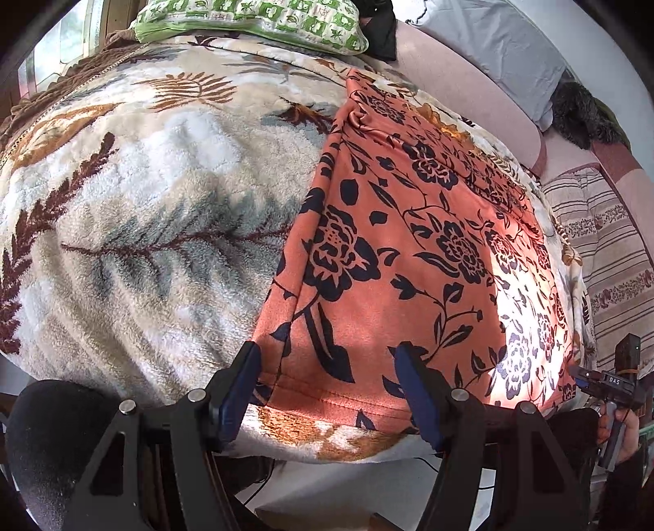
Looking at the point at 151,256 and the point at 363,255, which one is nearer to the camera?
the point at 151,256

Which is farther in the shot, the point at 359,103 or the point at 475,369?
the point at 359,103

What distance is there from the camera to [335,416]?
124mm

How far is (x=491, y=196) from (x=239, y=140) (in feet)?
1.220

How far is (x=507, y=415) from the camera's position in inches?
2.36

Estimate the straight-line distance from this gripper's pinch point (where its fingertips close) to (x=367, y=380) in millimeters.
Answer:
34

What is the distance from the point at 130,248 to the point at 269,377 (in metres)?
0.108

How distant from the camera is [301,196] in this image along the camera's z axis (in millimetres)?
178

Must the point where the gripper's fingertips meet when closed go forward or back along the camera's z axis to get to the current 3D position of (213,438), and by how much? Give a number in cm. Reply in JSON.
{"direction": "back", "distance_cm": 7.3}

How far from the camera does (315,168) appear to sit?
197 mm

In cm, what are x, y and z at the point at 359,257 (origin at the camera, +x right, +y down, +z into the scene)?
(2.3, -1.6, 17.0)

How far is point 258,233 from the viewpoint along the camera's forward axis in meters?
0.149

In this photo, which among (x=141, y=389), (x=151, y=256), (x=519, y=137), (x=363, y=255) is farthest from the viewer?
(x=519, y=137)

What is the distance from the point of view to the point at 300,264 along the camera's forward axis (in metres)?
0.140

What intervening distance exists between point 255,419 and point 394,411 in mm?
82

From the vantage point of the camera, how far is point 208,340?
118 millimetres

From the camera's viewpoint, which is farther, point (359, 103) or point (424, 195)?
point (359, 103)

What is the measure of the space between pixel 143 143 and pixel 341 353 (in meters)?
0.217

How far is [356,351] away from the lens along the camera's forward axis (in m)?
0.141

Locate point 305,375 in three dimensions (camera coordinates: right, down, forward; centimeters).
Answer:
(-1.0, 4.8, 12.0)

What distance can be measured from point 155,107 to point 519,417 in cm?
33.9

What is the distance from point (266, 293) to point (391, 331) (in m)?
0.082

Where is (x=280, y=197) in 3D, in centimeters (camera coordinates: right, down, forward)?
(-3.2, -5.8, 16.8)

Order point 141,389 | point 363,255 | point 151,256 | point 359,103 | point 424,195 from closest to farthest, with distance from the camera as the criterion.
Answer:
1. point 141,389
2. point 151,256
3. point 363,255
4. point 424,195
5. point 359,103

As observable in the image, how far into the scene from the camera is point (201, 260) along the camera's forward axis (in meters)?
0.126

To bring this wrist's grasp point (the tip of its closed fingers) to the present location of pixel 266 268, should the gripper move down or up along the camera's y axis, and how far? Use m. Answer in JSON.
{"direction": "up", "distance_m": 0.042}

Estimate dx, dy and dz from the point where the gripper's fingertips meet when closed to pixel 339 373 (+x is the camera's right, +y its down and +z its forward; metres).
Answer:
(0.008, 0.016, 0.001)
